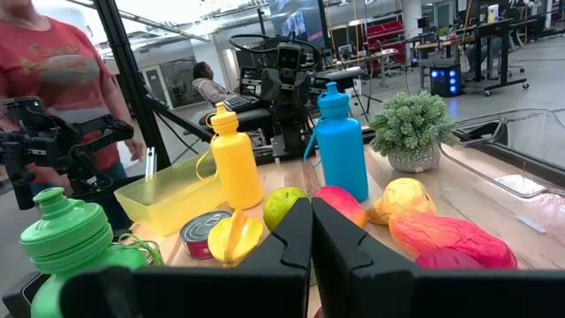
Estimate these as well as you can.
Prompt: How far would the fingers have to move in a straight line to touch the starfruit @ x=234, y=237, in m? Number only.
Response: 0.285

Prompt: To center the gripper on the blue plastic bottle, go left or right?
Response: right

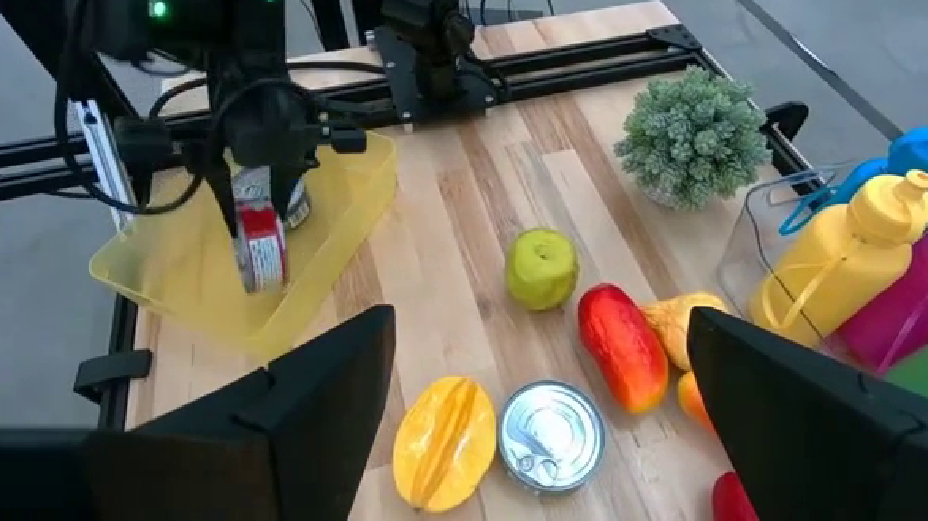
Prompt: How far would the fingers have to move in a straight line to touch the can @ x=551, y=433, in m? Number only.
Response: 0.327

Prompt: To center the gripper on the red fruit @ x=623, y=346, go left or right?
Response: right

